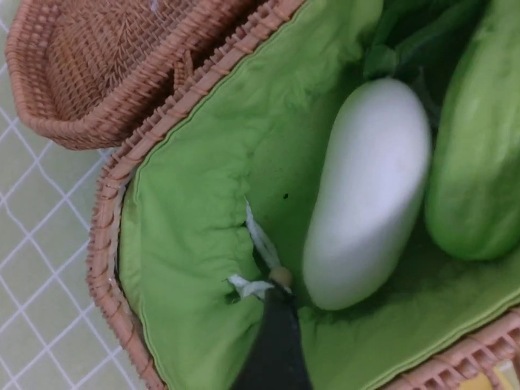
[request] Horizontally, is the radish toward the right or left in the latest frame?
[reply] right
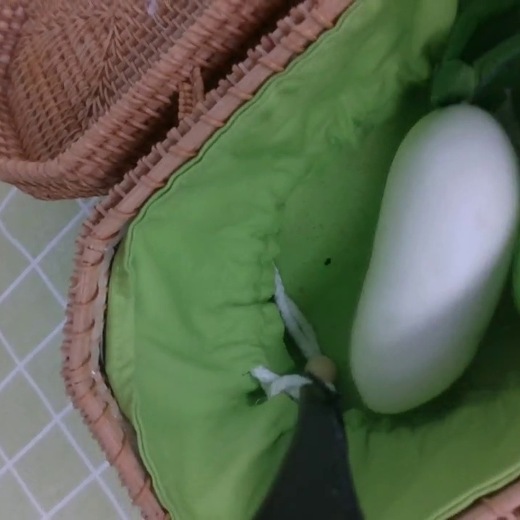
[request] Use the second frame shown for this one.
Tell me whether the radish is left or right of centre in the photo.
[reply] right
